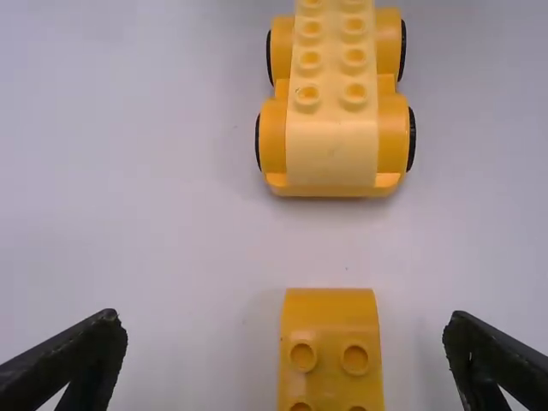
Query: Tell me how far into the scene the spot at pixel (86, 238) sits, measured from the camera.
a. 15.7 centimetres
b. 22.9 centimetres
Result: a.
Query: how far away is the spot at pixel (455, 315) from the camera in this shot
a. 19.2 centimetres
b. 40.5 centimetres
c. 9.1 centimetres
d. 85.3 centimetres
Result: c.
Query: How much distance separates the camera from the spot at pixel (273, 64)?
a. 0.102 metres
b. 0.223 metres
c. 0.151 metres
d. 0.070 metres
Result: c.
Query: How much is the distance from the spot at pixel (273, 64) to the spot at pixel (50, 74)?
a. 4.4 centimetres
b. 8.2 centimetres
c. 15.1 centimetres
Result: c.
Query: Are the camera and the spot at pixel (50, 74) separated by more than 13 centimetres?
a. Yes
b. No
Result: a.
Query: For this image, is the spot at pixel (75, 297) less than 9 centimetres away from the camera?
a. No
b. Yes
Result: a.
